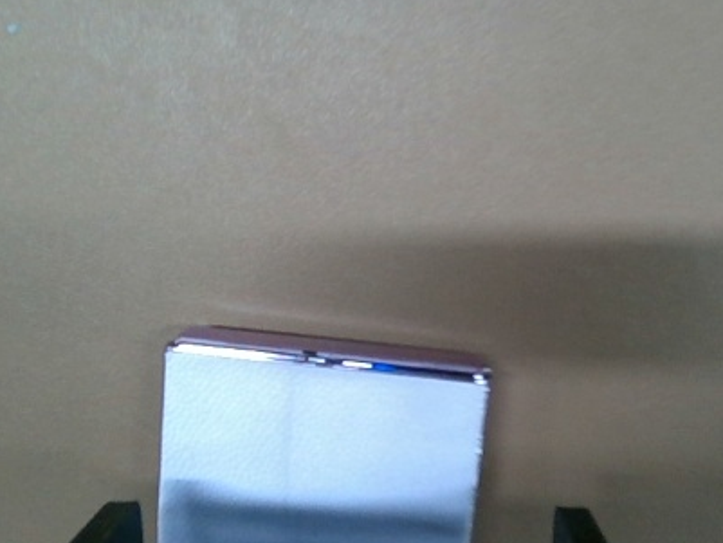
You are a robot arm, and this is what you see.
distance camera the spot located at (x=318, y=511)
(Unit: mm) Roughly is fine. Leave out the unit. -> 166
Camera distance of the spot at (x=204, y=282), in mm? Roughly is fine. Leave out the unit. -> 176
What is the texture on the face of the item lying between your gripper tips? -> A fine pebbled, leather-like grain
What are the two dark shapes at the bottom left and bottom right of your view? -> The tips of my gripper
Roughly how far is the spot located at (x=318, y=511) from the spot at (x=439, y=459) in the actual scene, in mm? Roughly is fine. Leave out the unit. -> 32
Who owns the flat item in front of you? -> I can't tell from the photo
the depth at the spot at (x=273, y=448), in mm? Roughly is fine. Leave out the unit. -> 166
